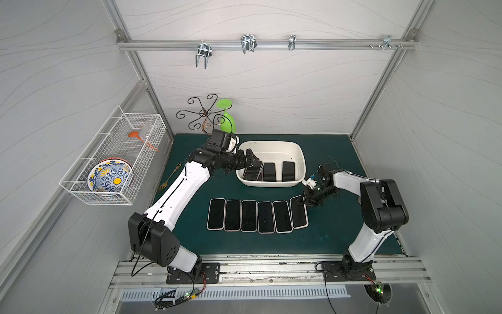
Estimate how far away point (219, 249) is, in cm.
84.5
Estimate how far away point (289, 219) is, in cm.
87.7
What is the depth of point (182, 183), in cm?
49.1
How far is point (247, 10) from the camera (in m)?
0.75
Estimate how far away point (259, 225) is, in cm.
86.1
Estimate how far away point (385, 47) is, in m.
0.80
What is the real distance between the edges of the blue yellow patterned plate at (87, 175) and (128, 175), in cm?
10.4
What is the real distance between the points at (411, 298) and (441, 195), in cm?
39.9
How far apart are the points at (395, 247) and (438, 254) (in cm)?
14.3
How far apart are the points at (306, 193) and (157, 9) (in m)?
0.97
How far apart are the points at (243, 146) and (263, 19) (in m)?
0.60
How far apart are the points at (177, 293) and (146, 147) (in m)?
0.55
